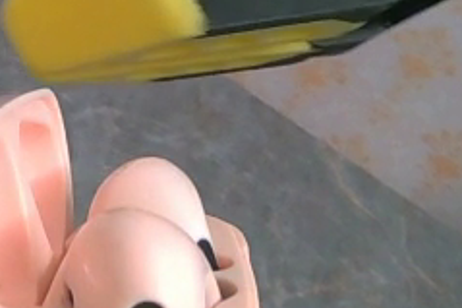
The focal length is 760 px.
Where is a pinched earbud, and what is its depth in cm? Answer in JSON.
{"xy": [136, 272], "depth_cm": 5.9}
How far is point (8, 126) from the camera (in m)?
0.07
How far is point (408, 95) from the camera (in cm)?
66.5
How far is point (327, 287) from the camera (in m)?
0.50
